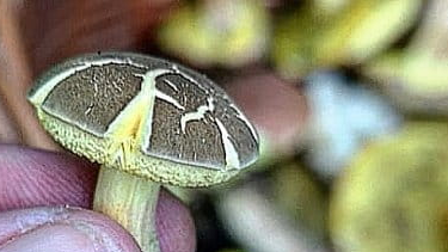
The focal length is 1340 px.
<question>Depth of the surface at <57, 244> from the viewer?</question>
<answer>Approximately 13.4 centimetres</answer>
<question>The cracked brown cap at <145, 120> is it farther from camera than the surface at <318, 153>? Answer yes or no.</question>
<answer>No</answer>
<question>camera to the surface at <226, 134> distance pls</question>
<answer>Approximately 13.0 centimetres</answer>
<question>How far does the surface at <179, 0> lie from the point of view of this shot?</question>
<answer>Approximately 27.3 centimetres</answer>
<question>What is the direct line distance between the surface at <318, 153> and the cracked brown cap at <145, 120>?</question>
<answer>Approximately 13.4 centimetres</answer>
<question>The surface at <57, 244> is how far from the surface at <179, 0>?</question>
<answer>Approximately 14.7 centimetres</answer>
